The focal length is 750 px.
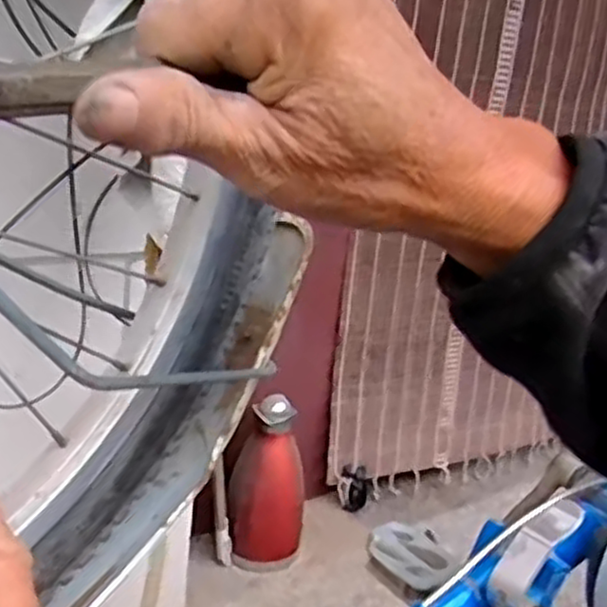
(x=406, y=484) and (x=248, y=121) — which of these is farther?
(x=406, y=484)

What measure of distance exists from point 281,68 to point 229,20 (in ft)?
0.06

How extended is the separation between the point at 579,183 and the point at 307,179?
0.09m

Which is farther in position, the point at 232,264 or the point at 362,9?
the point at 232,264

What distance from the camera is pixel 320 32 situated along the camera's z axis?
20.5cm

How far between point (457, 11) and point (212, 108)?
1.16 m

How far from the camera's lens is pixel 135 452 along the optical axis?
1.127 feet

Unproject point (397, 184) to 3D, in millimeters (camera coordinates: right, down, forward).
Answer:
(28, -35, 225)

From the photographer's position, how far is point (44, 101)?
193 millimetres

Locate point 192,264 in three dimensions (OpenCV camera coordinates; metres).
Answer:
(-0.052, -0.018, 0.350)

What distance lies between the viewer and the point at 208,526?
1.28 m

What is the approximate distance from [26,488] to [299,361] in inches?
43.73

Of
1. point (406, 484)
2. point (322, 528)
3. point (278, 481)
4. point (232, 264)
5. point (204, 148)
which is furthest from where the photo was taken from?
point (406, 484)

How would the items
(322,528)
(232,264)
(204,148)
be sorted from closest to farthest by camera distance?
(204,148) < (232,264) < (322,528)

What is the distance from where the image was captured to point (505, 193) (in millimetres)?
232

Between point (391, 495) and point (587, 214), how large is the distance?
1.37 metres

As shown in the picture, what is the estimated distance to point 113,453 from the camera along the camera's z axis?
33.5cm

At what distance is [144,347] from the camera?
344mm

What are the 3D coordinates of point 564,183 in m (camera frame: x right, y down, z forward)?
(0.082, -0.037, 0.237)

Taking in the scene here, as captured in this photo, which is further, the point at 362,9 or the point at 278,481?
the point at 278,481

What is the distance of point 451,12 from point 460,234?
3.705 feet

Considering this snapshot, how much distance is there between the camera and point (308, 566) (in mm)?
1300

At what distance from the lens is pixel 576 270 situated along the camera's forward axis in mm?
228
